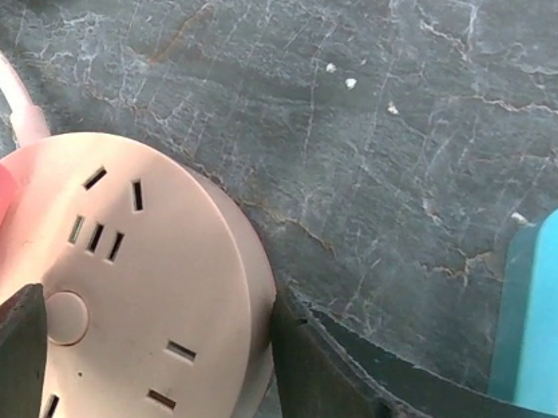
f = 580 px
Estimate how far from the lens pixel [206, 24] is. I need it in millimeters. 179
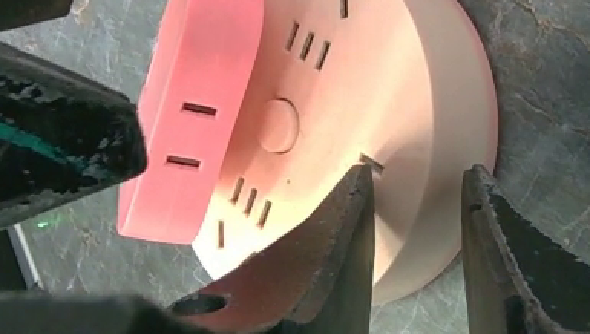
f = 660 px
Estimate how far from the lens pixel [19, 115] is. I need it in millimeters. 97
